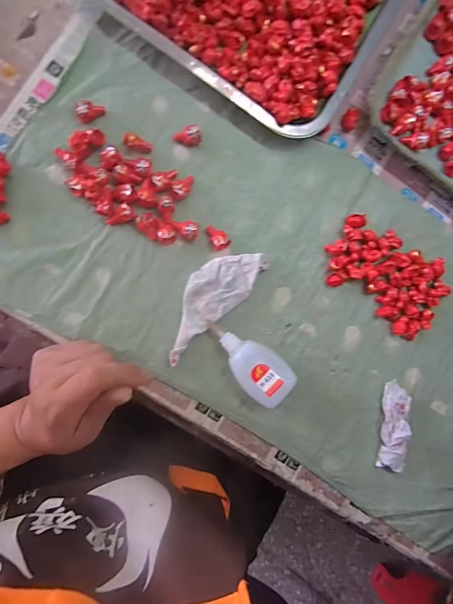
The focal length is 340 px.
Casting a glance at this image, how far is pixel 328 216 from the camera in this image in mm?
344

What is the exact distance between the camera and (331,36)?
0.314m

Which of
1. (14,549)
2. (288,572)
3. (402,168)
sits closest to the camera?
(14,549)

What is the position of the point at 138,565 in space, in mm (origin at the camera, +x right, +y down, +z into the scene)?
(-65, 196, 250)

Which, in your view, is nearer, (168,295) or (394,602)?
(168,295)

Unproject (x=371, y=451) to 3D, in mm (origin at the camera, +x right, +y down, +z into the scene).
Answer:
(152, 157, 351)

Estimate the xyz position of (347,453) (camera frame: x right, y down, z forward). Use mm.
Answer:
(125, 157, 347)

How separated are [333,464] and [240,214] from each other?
0.890ft

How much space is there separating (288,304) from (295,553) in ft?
3.931

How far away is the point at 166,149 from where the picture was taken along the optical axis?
321mm

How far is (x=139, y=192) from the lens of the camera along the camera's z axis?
308 mm

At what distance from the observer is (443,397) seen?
0.362 m

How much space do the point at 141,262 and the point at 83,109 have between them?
143 millimetres

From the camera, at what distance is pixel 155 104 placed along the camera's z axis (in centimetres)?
32.0

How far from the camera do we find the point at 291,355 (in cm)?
33.7

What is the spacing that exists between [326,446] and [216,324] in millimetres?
169

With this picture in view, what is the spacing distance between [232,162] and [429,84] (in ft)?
0.731

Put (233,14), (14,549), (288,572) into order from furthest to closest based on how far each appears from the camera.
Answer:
(288,572) > (233,14) > (14,549)

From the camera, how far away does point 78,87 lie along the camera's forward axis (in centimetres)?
30.7

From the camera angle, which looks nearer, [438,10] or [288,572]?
[438,10]

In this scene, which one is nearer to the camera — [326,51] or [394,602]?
[326,51]

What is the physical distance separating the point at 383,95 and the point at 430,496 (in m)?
0.419

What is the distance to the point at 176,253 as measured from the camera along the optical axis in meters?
0.322
